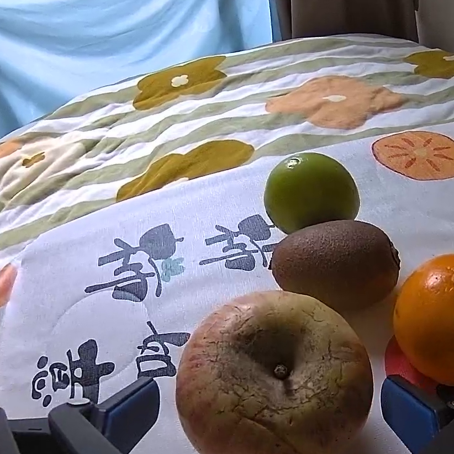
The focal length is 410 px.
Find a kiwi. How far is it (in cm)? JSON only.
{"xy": [335, 262], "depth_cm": 19.9}
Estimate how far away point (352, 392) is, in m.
0.124
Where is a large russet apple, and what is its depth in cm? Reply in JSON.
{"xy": [274, 384], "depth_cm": 12.2}
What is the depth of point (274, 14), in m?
1.288
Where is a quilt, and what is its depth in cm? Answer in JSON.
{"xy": [0, 181], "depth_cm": 80.5}
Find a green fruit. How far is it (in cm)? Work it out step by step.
Location: (311, 190)
Edges: (262, 200), (354, 180)
Size in the image = √((354 - 262)² + (200 - 180)²) = 94 px
Real size ≈ 5.6 cm
Distance from the camera = focal length × real size / size in the image = 410 × 5.6 / 94 = 24.4 cm
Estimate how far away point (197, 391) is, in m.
0.120
